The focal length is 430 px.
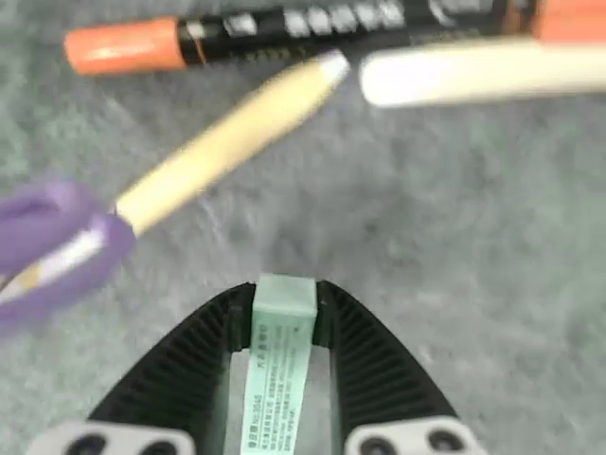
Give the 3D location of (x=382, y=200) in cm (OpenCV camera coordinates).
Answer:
(2.1, -0.8, 12.9)

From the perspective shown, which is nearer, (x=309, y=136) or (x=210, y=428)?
(x=210, y=428)

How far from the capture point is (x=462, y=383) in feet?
0.53

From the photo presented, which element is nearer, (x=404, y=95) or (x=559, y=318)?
(x=404, y=95)

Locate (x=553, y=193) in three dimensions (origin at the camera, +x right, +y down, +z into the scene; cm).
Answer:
(7.2, -1.0, 12.8)

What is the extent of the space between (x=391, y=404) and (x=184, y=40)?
9.4 cm

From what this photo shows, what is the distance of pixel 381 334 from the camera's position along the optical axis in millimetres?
108

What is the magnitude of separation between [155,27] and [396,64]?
0.192ft

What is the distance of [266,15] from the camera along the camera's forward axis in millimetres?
102

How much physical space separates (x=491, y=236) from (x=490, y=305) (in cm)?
2.7

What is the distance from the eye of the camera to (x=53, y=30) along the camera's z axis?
0.11 m

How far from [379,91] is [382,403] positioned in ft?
0.24

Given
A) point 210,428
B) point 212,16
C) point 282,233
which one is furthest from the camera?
point 282,233

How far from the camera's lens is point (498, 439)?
173 mm

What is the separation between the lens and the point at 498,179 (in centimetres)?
12.6

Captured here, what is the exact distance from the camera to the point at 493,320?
0.485 feet

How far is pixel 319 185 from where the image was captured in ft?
0.41

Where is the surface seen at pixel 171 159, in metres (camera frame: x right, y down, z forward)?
(-0.039, -0.019, 0.119)

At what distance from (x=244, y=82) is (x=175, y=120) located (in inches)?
0.88

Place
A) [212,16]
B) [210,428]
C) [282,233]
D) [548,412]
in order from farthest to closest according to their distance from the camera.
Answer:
[548,412], [282,233], [212,16], [210,428]

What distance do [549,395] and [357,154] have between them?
0.12 metres

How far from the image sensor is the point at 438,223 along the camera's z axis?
5.19 inches

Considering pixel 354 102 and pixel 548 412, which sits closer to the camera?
pixel 354 102
